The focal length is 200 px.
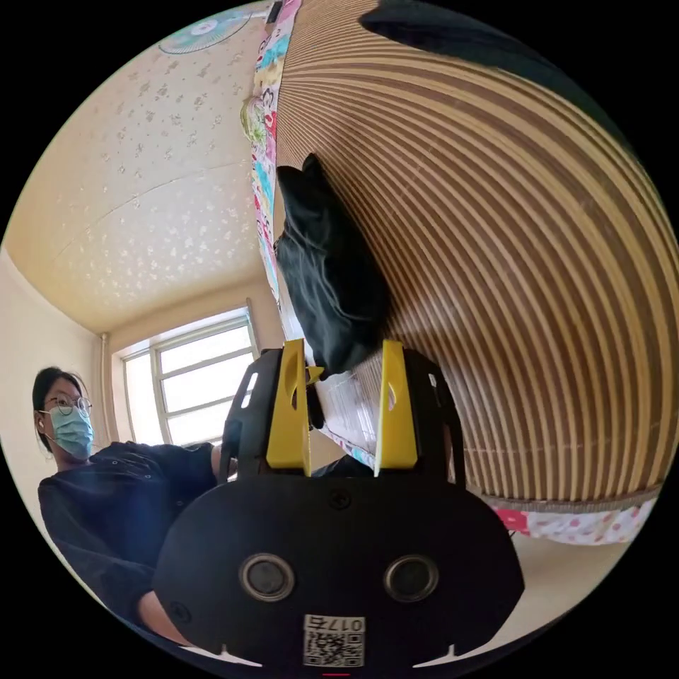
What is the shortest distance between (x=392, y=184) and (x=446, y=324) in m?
0.097

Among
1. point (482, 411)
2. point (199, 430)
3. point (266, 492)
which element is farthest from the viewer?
point (199, 430)

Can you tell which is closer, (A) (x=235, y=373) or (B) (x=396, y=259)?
(B) (x=396, y=259)

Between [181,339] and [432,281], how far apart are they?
2381 mm

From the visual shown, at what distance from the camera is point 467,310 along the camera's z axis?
87 millimetres

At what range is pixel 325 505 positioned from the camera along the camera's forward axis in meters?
0.043

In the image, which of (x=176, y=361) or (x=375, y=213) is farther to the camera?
(x=176, y=361)

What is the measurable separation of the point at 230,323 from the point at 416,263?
2.167m

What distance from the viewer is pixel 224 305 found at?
1761mm

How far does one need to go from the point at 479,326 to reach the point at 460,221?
2.03 inches

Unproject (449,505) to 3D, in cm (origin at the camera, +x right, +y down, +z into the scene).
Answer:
(3.1, 4.4, 4.1)

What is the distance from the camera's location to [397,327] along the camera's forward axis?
0.480 feet

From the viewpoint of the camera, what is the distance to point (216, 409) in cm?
176.0

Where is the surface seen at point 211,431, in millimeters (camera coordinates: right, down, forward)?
(-1327, 858, 1708)

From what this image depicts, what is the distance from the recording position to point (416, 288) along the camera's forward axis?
118mm

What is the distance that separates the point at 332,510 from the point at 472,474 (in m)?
0.115

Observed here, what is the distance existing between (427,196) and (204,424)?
2.338m

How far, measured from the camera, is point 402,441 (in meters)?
0.066

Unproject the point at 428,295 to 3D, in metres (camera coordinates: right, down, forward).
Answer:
(0.054, -0.031, 0.110)

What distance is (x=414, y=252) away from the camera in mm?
110

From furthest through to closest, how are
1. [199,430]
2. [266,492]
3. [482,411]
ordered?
1. [199,430]
2. [482,411]
3. [266,492]

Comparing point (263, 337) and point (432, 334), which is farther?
point (263, 337)

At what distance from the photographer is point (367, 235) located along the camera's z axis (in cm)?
14.8
